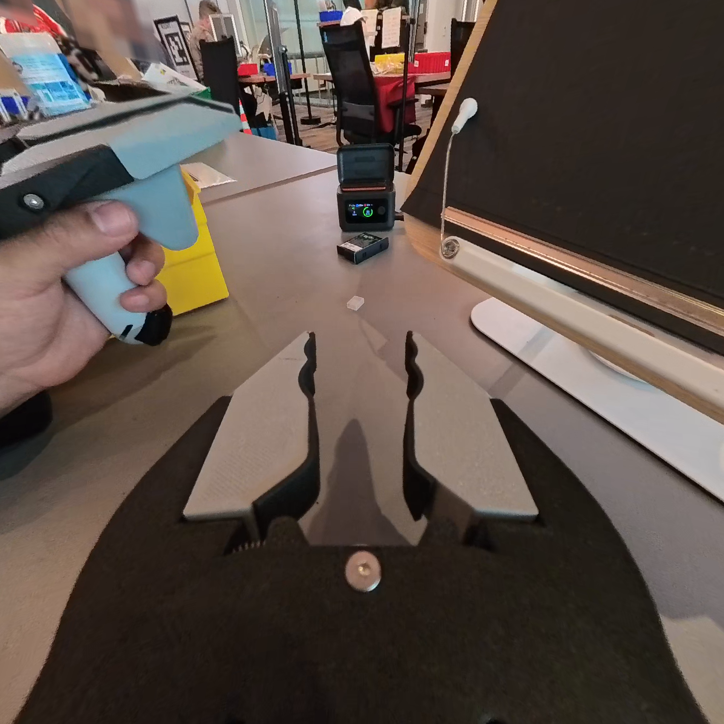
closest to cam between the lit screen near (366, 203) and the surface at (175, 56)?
The lit screen near (366, 203)
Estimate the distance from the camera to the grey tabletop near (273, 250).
39.4 centimeters
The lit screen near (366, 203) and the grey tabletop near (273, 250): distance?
13.5 centimeters
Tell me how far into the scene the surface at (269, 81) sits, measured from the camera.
330.6 centimeters
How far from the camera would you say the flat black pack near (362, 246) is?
36.7 centimeters
